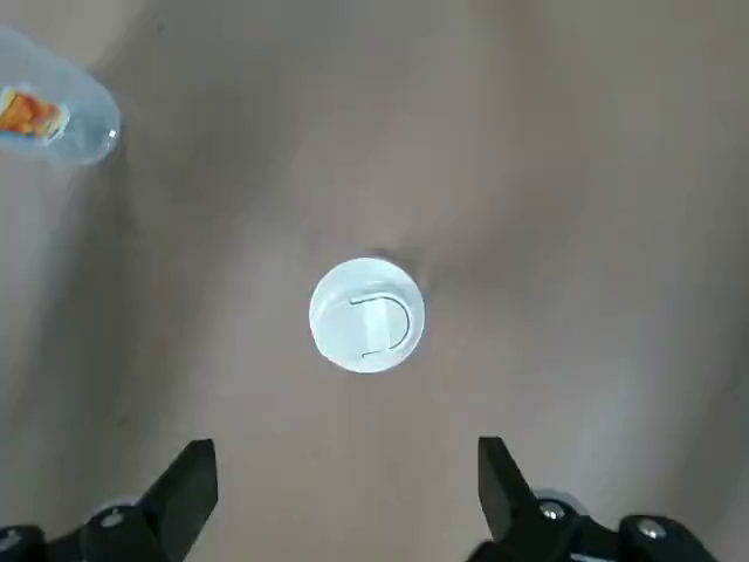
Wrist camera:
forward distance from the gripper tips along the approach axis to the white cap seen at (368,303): 2.0 inches
